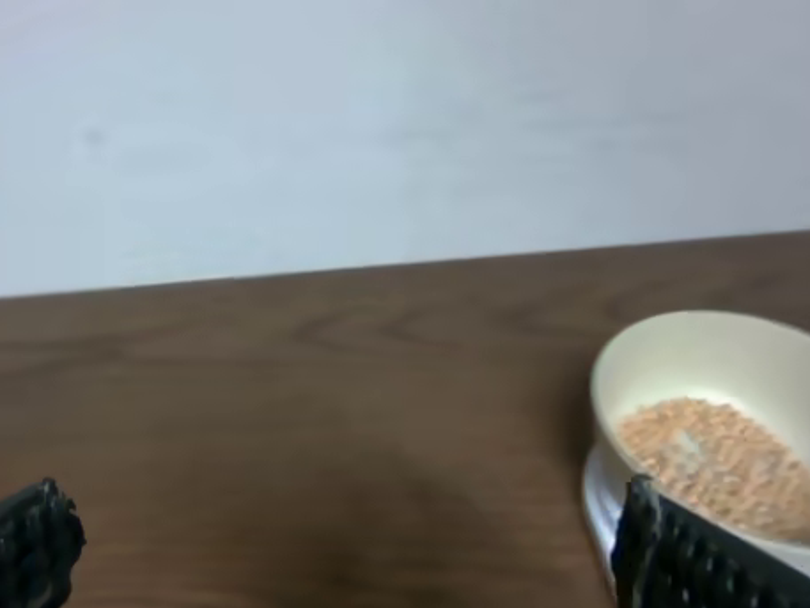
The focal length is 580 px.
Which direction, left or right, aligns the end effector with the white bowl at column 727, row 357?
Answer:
Going by the photo, right.
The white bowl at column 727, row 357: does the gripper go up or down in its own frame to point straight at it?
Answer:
Shift down.
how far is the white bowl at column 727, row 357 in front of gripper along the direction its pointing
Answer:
26.5 cm.
